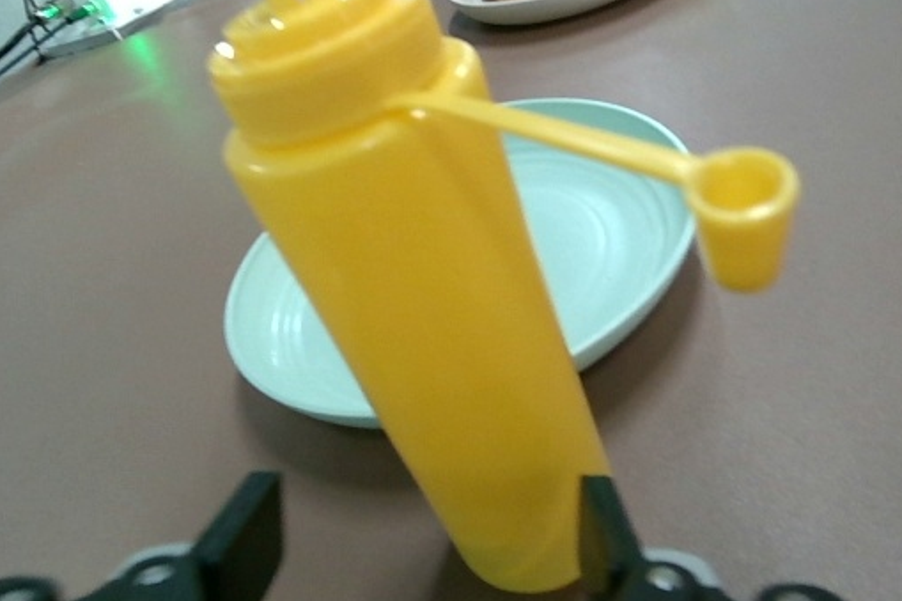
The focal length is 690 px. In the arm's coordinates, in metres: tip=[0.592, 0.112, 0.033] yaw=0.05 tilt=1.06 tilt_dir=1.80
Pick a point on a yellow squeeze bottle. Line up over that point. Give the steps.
Yellow squeeze bottle: pixel (390, 210)
Where the gripper would land: (434, 502)
Gap right in the picture ≈ 0.021 m (as if seen from straight overhead; perspective puts the point's pixel left of the landing spot)
Gap up in the picture ≈ 0.002 m
Picture right, in the arm's axes = (cos(yaw), sin(yaw)) = (cos(0.05), sin(0.05)) = (0.999, 0.050)
Picture up, in the arm's axes = (-sin(yaw), cos(yaw)) = (-0.050, 0.999)
Move = gap right × picture right + gap up × picture up = 0.021 × (0.999, 0.050) + 0.002 × (-0.050, 0.999) = (0.021, 0.003) m
Target = tip + move = (0.592, 0.112) + (0.021, 0.003) = (0.613, 0.115) m
Length of the move = √(0.021² + 0.003²) = 0.021 m
Already lined up (within 0.02 m)? 0.021 ≥ 0.02, so no
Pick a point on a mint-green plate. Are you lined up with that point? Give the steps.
Mint-green plate: pixel (610, 227)
Where the gripper would land: (434, 502)
Gap right in the picture ≈ 0.058 m
Gap up in the picture ≈ 0.133 m
Picture right, in the arm's axes = (cos(yaw), sin(yaw)) = (cos(0.05), sin(0.05)) = (0.999, 0.050)
Picture up, in the arm's axes = (-sin(yaw), cos(yaw)) = (-0.050, 0.999)
Move = gap right × picture right + gap up × picture up = 0.058 × (0.999, 0.050) + 0.133 × (-0.050, 0.999) = (0.051, 0.136) m
Target = tip + move = (0.592, 0.112) + (0.051, 0.136) = (0.643, 0.248) m
Length of the move = √(0.051² + 0.136²) = 0.145 m
Lined up (within 0.02 m)? 0.145 ≥ 0.02, so no
